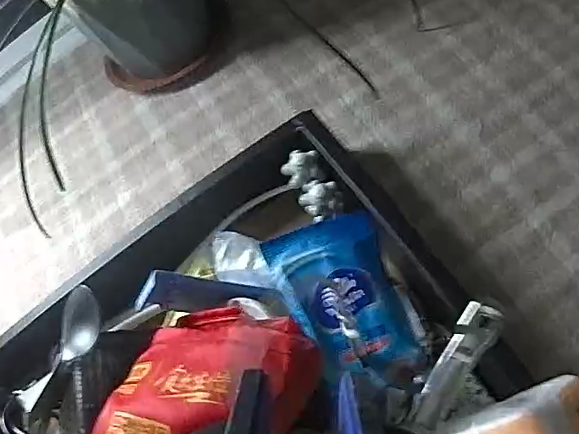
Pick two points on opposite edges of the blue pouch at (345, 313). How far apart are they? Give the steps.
Actual size ≈ 8.4 cm
Edges: (312, 225), (368, 371)
Size in pixels = √((368 - 312)² + (371 - 225)²) = 156 px
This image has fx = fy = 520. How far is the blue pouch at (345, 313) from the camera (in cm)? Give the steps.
Distance = focal length × actual size / size in pixels = 520 × 8.4 / 156 = 28.0 cm
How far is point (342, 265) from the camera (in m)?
0.275
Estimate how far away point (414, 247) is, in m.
0.265
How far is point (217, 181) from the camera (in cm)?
32.2
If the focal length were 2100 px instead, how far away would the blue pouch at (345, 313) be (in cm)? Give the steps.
Distance = focal length × actual size / size in pixels = 2100 × 8.4 / 156 = 113.1 cm
